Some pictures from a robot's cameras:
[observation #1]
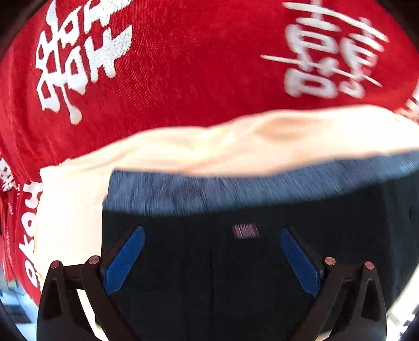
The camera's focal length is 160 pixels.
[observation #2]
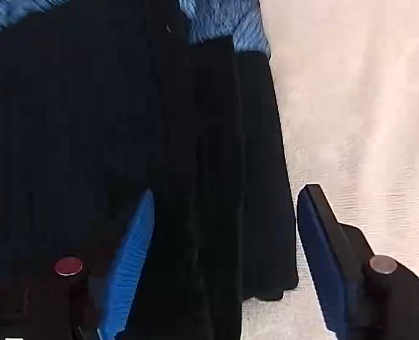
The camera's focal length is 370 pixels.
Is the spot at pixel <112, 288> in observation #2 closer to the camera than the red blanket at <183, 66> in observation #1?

yes

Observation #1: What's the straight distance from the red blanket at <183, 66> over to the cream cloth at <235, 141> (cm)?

11

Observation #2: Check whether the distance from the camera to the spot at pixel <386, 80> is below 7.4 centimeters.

no

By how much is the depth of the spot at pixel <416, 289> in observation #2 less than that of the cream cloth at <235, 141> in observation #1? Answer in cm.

13

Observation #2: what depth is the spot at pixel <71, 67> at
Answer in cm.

15

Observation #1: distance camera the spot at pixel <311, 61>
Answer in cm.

13

